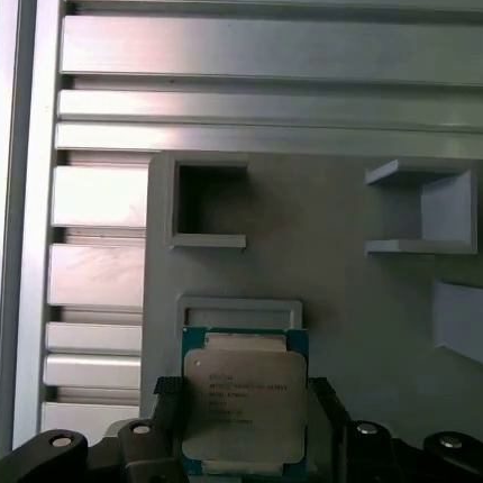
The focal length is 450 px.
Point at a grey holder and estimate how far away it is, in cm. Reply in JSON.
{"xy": [427, 197], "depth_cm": 21.2}
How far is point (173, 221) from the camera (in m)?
0.180
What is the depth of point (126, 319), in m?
0.225
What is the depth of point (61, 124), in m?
0.231
